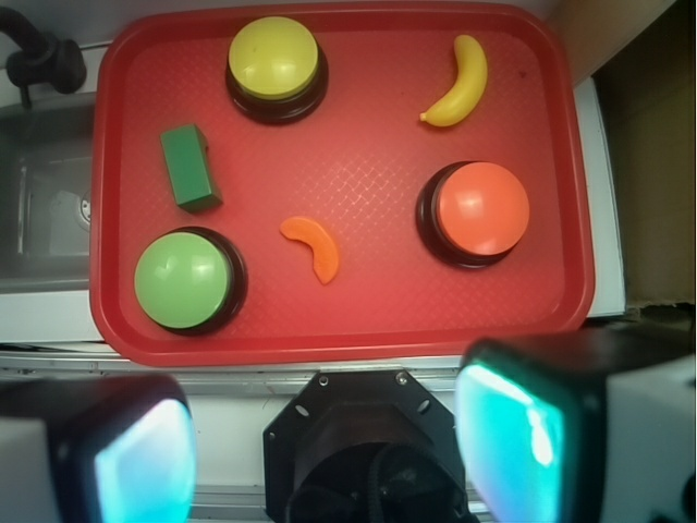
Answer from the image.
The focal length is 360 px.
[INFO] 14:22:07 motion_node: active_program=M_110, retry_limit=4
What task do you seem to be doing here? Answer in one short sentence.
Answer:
I seem to be getting ready to handle the small objects and push buttons on a tray.
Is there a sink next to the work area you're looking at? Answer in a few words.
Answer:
Yes, on the left.
Please tell me the depth of the orange button @ [478, 211] as seen from the camera. Use centimeters. Return JSON.
Answer:
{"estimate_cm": 26.4}
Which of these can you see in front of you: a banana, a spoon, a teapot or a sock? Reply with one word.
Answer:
Banana
Please determine how far apart point [436, 114] and the point @ [314, 246] are. Use centimeters. Return JSON.
Answer:
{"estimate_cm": 14.9}
Is the point @ [314, 246] less than 20 cm out from the lens? Return JSON.
Answer:
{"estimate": false}
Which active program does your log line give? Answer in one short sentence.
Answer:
The active program is M_110.
